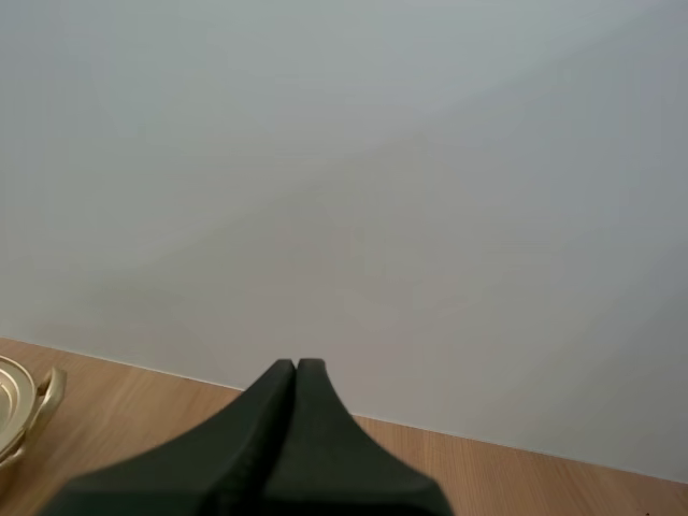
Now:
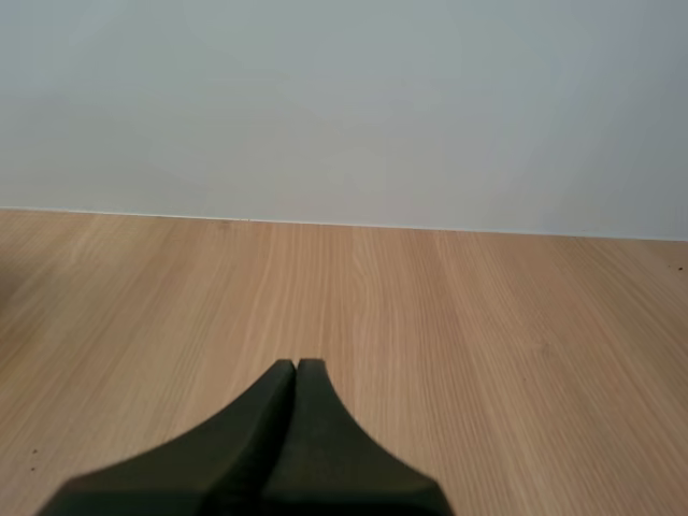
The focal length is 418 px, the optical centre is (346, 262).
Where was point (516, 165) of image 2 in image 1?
[502, 391]
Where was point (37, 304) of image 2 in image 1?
[68, 473]
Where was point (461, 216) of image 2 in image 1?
[450, 422]
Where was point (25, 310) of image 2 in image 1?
[57, 478]
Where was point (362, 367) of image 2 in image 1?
out of view
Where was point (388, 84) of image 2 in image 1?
[399, 317]
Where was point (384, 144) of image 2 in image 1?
[390, 358]
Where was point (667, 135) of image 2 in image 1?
[635, 390]
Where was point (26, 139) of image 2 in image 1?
[93, 304]
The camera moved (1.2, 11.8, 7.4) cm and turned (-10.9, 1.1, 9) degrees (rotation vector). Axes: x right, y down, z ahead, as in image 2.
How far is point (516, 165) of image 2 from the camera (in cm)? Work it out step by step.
Match in image 1: (502, 391)
Lens distortion: small
With the camera's turn undone = (502, 391) rotated by (10.9, -1.1, -9) degrees = (499, 284)
Shift in y = 284 - 165 = 119 px
Pixels from centre = 284 - 262 = 22 px
Depth = (focal length * move down - pixels from centre * move ahead) / shift = (418 * 11.8 - 22 * 7.4) / 119 = (4932.4 - 162.8) / 119 = 4769.6 / 119 = 40.1 cm
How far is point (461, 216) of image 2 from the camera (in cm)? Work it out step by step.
Match in image 1: (450, 422)
Lens distortion: small
With the camera's turn undone = (450, 422) rotated by (10.9, -1.1, -9) degrees = (453, 320)
Shift in y = 320 - 216 = 104 px
Pixels from centre = 320 - 262 = 58 px
Depth = (focal length * move down - pixels from centre * move ahead) / shift = (418 * 11.8 - 58 * 7.4) / 104 = (4932.4 - 429.2) / 104 = 4503.2 / 104 = 43.3 cm
